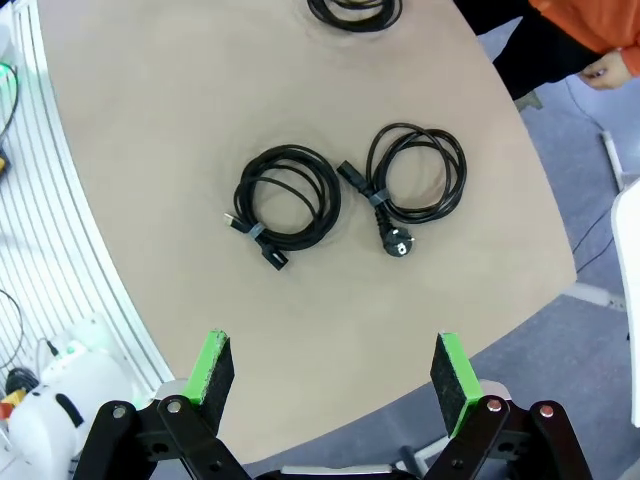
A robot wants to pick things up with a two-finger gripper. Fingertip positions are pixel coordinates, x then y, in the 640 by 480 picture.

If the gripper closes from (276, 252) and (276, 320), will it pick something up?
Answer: No

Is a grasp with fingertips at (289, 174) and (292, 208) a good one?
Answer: Yes

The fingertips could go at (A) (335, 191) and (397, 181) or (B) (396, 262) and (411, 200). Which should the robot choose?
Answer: B

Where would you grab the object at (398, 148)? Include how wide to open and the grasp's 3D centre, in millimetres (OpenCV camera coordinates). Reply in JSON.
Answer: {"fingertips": [[382, 140], [399, 163]], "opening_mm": 36, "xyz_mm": [87, -120, 444]}

